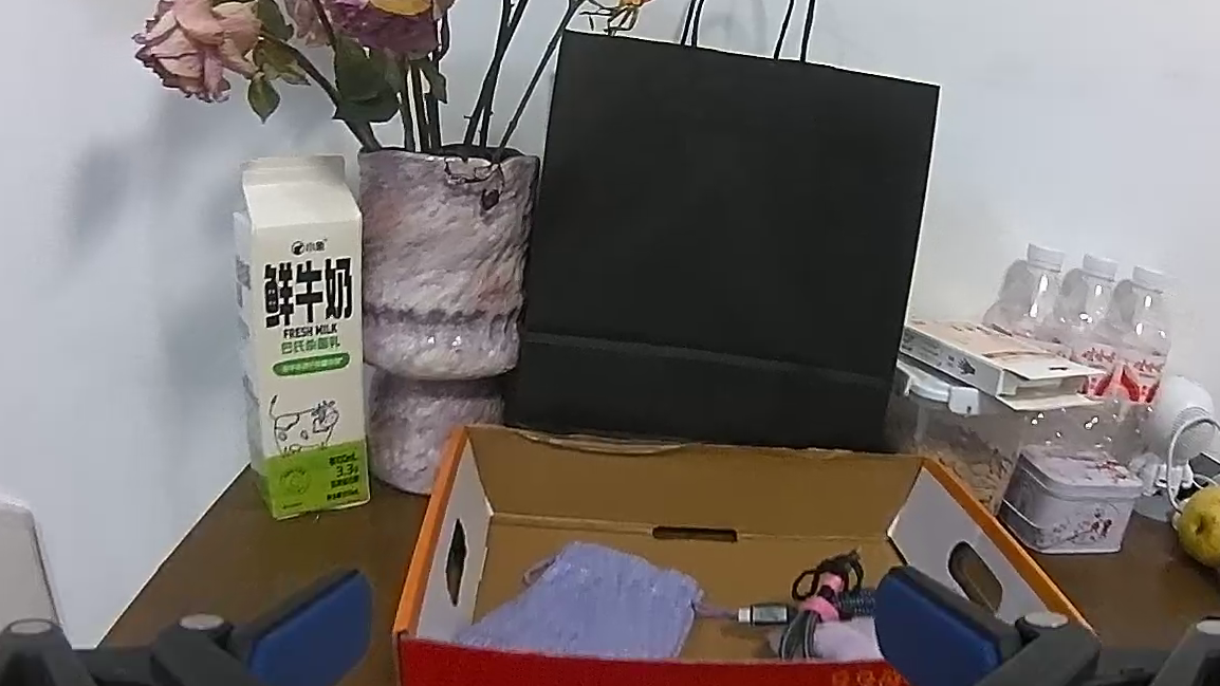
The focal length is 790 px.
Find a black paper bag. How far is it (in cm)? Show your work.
Pixel: (726, 208)
Endpoints: (695, 439), (751, 56)
Size in the image = √((751 − 695)² + (439 − 56)²) = 387 px
Physical size ≈ 25.7 cm
Depth = focal length × physical size / size in the image = 790 × 25.7 / 387 = 52.5 cm
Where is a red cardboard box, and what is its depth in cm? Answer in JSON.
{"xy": [738, 518], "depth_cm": 53.5}
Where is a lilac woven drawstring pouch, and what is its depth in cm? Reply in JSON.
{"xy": [604, 604], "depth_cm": 42.3}
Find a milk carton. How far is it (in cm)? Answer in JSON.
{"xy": [298, 222], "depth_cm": 44.1}
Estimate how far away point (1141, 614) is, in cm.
46.6
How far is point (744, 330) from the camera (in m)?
0.518
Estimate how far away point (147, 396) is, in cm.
64.4
